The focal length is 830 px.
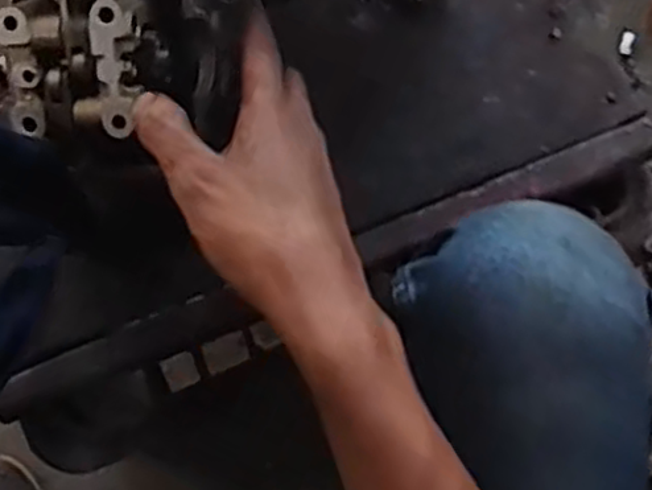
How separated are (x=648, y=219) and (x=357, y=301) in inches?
10.21

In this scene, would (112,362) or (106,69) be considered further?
(112,362)

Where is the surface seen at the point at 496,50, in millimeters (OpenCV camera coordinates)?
(105, -121, 526)

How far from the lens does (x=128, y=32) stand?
38.0cm

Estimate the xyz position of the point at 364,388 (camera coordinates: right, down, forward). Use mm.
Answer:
(14, 56, 345)

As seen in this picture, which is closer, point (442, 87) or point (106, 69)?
point (106, 69)

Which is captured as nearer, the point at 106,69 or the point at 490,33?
the point at 106,69

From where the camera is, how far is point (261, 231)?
1.142 feet

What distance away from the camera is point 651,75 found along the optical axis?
0.864 meters

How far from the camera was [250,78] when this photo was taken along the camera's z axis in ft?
1.280

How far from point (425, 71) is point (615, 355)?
0.676 feet

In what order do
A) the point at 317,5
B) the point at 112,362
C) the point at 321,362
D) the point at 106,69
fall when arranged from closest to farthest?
the point at 321,362 < the point at 106,69 < the point at 112,362 < the point at 317,5

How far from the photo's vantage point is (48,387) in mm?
464

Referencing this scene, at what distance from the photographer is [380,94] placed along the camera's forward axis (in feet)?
1.671

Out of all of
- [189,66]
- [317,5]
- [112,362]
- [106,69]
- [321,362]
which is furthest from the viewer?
[317,5]

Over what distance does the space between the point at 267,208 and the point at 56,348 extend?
0.595ft

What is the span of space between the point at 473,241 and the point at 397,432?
0.338 feet

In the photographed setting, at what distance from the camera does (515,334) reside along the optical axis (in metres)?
0.382

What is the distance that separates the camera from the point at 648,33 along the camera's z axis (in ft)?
2.862

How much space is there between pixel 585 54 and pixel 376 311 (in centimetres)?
26.1

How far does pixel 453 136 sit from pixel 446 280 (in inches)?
5.44

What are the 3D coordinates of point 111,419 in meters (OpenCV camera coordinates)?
(-0.125, 0.101, 0.486)

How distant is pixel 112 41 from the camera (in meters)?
0.380
